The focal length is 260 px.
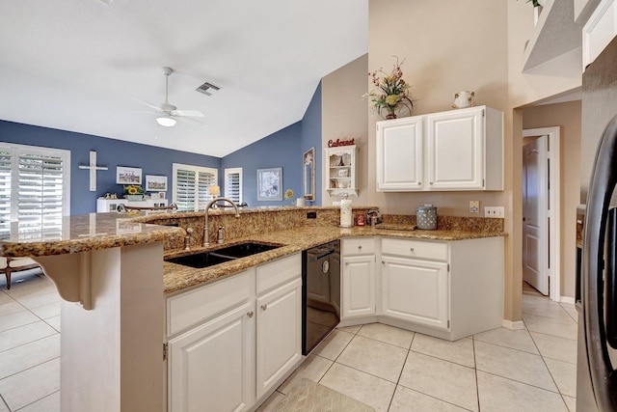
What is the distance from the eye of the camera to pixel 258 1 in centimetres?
291

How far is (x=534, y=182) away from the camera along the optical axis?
3.32 metres

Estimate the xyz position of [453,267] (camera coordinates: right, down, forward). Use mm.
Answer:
(1194, 508, 2158)

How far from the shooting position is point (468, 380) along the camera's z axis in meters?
1.72

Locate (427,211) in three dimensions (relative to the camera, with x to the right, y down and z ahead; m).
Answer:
(1.19, 0.06, 2.62)

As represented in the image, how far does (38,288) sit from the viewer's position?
348 cm

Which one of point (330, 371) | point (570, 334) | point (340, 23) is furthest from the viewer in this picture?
point (340, 23)

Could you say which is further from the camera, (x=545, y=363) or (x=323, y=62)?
(x=323, y=62)

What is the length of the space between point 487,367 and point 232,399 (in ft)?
5.76

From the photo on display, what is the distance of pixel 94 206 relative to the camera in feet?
17.9

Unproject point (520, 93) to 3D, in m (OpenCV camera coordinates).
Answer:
(1.91, -1.02, 2.36)

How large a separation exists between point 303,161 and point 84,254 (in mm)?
5646

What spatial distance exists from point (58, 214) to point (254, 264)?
5677 millimetres

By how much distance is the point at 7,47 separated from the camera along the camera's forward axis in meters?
2.90

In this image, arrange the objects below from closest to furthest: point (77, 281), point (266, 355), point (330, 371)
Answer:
point (77, 281) < point (266, 355) < point (330, 371)

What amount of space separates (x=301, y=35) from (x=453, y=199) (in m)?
2.92

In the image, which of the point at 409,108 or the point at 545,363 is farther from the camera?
the point at 409,108

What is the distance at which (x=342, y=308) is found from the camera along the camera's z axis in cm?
238

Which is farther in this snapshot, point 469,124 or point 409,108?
point 409,108

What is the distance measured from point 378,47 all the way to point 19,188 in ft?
20.1

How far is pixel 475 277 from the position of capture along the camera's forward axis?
229cm

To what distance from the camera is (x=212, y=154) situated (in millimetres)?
7992

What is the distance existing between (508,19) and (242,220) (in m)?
3.03
